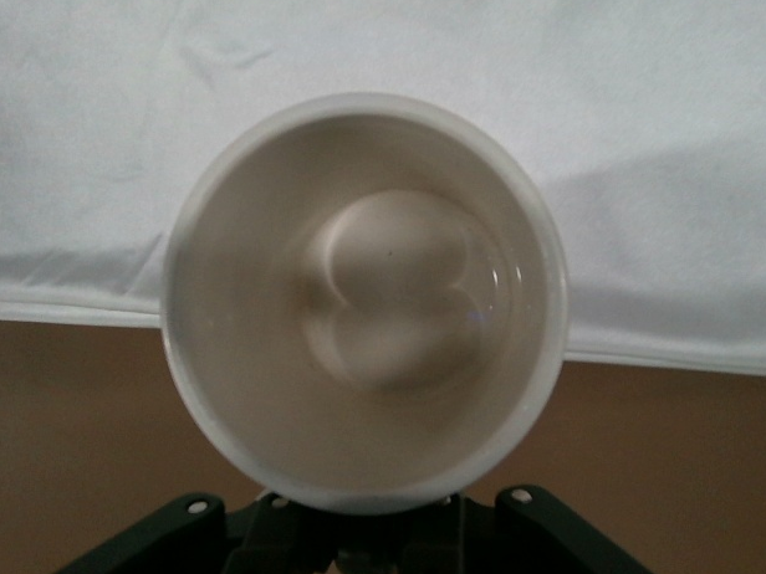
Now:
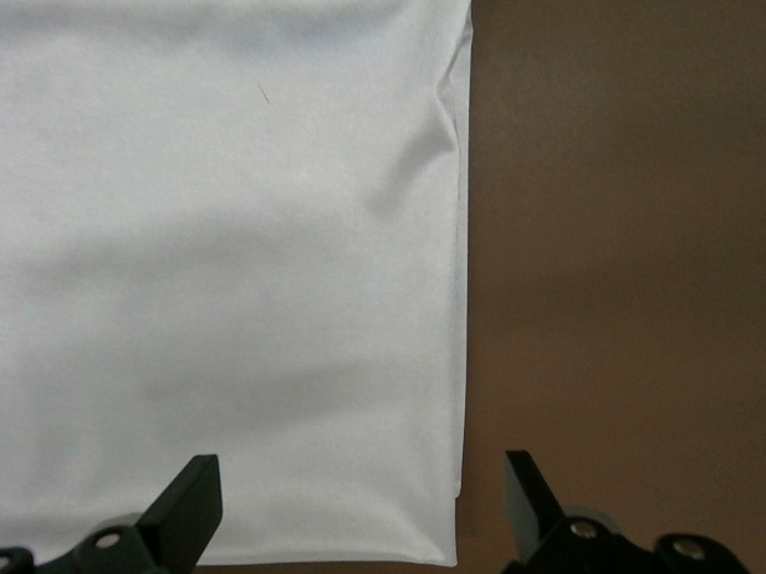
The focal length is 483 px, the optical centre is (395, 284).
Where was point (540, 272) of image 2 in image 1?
out of view
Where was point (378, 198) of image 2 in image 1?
out of view
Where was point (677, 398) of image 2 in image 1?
out of view
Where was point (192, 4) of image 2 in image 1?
out of view
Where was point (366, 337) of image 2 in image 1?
out of view
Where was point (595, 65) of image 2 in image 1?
out of view
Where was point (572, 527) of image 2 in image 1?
on the gripper
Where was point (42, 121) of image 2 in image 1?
out of view
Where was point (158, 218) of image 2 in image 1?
out of view
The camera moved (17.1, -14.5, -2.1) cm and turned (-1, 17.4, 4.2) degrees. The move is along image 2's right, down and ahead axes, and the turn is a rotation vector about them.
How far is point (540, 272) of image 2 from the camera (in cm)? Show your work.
Same point in image 1: out of view, so can't triangulate
Depth by eye ≈ 28.9 cm
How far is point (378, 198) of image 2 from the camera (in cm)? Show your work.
Same point in image 1: out of view, so can't triangulate
Depth by eye ≈ 26.9 cm
